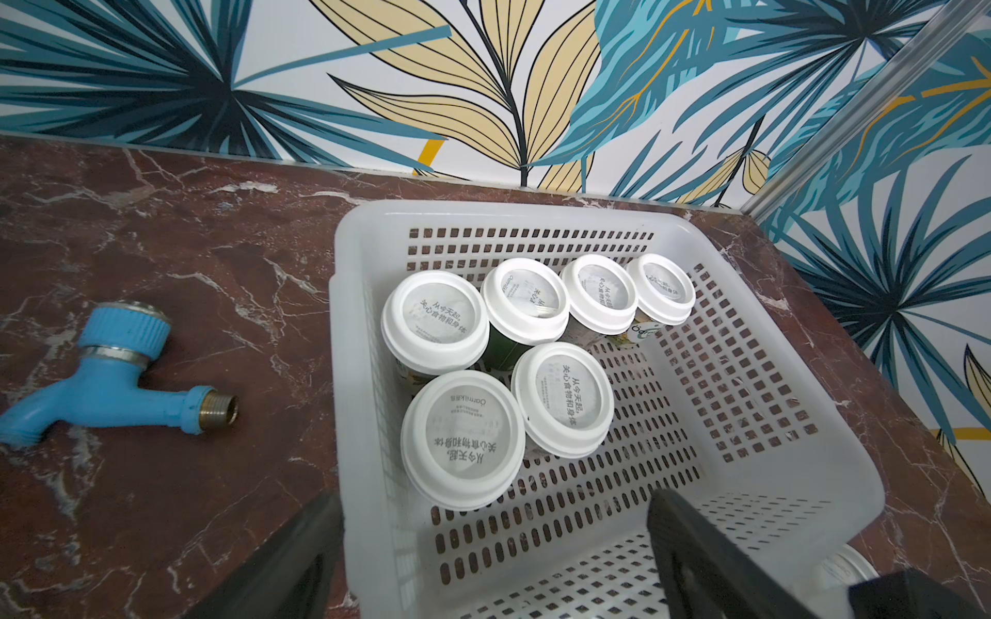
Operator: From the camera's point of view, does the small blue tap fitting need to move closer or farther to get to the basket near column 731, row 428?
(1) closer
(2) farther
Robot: 2
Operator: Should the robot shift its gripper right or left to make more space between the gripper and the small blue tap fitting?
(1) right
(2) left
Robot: 1
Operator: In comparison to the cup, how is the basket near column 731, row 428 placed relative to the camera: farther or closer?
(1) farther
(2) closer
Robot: 1
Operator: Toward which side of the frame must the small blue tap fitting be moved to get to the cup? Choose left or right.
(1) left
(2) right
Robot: 2
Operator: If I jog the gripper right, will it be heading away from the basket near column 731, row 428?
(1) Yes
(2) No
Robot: 2
